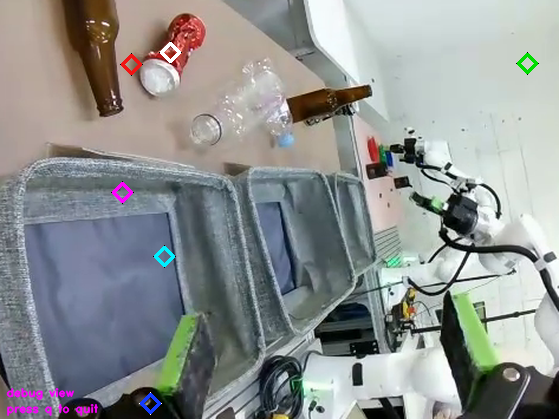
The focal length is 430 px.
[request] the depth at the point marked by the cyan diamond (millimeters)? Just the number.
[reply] 477
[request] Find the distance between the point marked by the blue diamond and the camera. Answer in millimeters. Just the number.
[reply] 100
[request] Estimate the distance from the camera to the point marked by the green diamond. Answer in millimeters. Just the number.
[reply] 2981
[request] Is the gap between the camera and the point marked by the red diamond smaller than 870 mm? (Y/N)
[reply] Y
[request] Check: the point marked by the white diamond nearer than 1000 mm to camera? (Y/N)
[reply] Y
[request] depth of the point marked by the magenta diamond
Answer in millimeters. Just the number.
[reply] 424
